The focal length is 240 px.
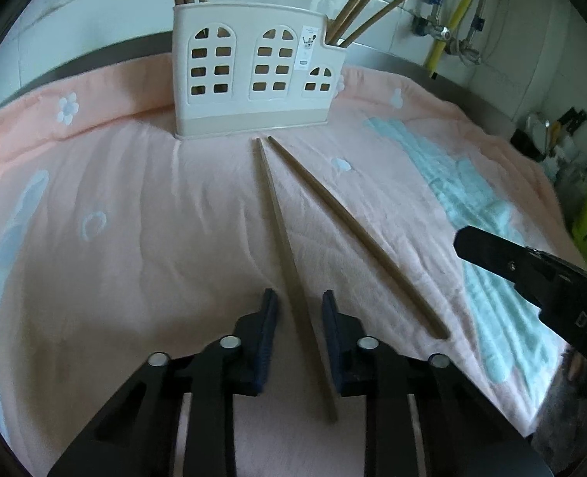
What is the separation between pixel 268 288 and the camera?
5.17 inches

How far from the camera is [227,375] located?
65 millimetres

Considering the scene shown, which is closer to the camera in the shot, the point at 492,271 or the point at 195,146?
the point at 492,271

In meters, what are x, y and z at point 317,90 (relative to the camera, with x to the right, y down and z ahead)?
(0.027, -0.171, 0.239)

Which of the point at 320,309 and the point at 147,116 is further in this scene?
the point at 147,116

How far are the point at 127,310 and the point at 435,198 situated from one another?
28.4 centimetres

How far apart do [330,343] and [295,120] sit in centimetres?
24.8

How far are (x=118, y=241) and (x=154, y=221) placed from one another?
30 millimetres

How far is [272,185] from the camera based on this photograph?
0.609 feet

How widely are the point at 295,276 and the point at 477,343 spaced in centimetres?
14.3

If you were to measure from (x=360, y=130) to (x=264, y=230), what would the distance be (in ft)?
0.748

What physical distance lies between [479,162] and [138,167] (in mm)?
518

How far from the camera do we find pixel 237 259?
0.139 m

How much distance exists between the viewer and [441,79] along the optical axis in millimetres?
377

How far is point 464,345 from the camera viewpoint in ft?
0.397

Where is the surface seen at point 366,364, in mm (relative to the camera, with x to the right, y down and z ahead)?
(24, 42, 68)

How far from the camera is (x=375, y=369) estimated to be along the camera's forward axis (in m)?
0.063

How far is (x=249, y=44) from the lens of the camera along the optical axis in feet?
0.536

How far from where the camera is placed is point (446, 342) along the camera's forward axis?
0.122m

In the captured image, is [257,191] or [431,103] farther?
[431,103]

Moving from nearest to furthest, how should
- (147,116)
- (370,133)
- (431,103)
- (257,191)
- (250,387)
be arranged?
(250,387) → (257,191) → (147,116) → (370,133) → (431,103)

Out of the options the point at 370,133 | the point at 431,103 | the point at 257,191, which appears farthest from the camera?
the point at 431,103

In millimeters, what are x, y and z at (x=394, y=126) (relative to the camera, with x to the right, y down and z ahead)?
(167, -186, 342)
